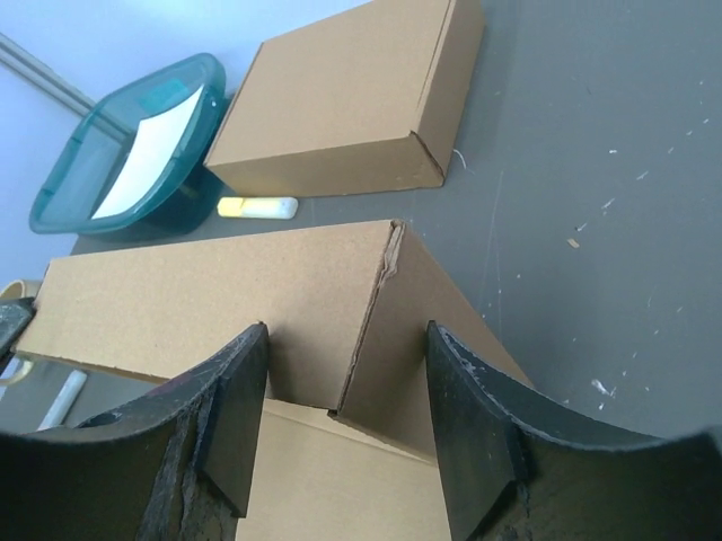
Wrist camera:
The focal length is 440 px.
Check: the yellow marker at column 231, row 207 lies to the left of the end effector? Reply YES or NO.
YES.

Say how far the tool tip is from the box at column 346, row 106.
29 cm.

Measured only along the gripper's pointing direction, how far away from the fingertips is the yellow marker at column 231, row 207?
30 cm.

